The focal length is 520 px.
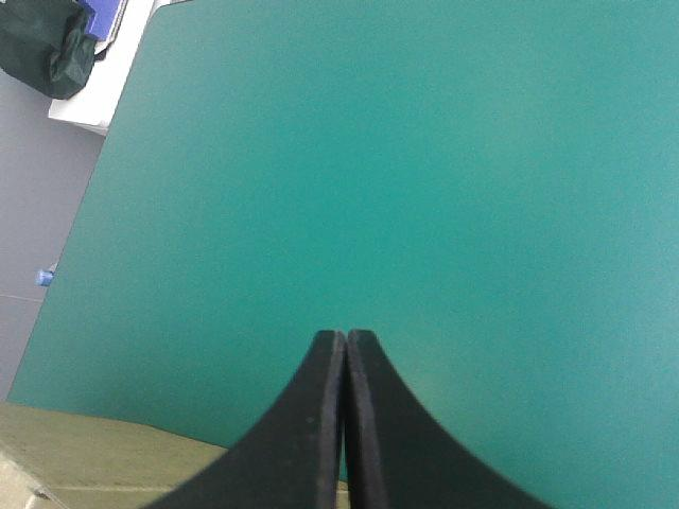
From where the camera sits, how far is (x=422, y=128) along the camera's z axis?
1.126ft

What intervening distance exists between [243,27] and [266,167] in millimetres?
174

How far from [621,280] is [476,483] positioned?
20.7 centimetres

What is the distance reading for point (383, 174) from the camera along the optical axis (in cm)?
35.8

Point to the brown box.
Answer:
(96, 467)

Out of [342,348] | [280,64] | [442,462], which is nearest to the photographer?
[442,462]

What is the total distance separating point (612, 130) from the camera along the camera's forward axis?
259 mm

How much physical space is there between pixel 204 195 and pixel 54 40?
1.238m

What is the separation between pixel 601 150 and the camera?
26.0 cm

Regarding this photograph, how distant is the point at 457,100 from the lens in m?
0.330

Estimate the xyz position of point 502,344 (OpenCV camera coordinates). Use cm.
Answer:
(8.5, 5.9, 27.2)

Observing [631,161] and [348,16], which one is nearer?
[631,161]

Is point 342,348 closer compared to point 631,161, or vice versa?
point 342,348

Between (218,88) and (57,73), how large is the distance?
115.3 cm

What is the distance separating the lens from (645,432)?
0.723ft

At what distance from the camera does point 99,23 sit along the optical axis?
4.738 feet

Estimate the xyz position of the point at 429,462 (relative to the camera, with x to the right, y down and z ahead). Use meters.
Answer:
(0.012, 0.031, 0.070)

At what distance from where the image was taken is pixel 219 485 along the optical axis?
2.49 inches
